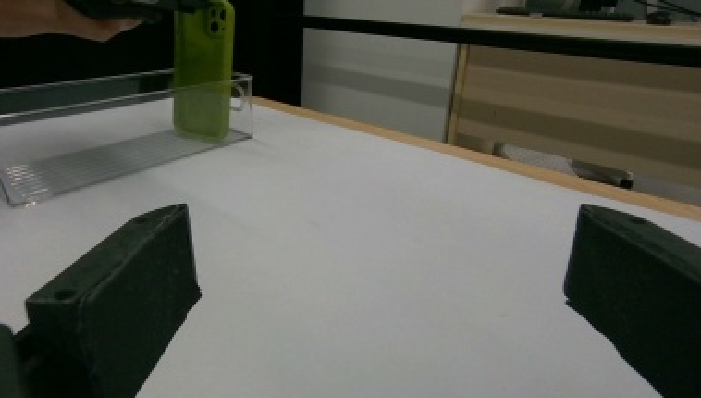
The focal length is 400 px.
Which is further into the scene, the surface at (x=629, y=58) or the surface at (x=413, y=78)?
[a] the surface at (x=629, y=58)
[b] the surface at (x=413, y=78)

[b]

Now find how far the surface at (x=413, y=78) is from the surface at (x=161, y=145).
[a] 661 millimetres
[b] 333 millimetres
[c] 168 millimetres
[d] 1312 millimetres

[d]

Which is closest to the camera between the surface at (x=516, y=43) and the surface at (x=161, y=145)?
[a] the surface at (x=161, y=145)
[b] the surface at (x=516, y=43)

[a]

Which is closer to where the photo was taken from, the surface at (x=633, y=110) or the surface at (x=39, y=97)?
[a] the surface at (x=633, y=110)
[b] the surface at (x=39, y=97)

[b]

